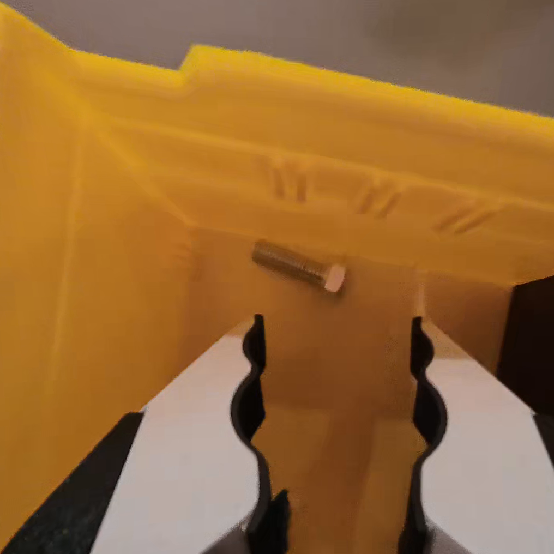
Where along the depth axis is pixel <255, 242>, counting from the camera? Measure in centimeters. A rough figure will do.
Answer: 18 centimetres
State how much farther from the camera pixel <278, 471> is than pixel <121, 226>. Measure in centimeters. A rough figure will do.
Answer: 4 centimetres
Say whether pixel <300, 383> sits closer to the lens than pixel <536, 491> does. Write 1 for yes and 0 for no.
Answer: 0
camera to pixel <218, 176> distance pls
Measure in centimeters. A rough figure will do.
Answer: 13 centimetres
What is the depth value of pixel <258, 235>? Measure in centimeters. A rough figure will do.
Answer: 18 centimetres
Work out how far pixel <536, 491> is from pixel <255, 242>. Measure in centimeters. A rough figure will do.
Answer: 14 centimetres
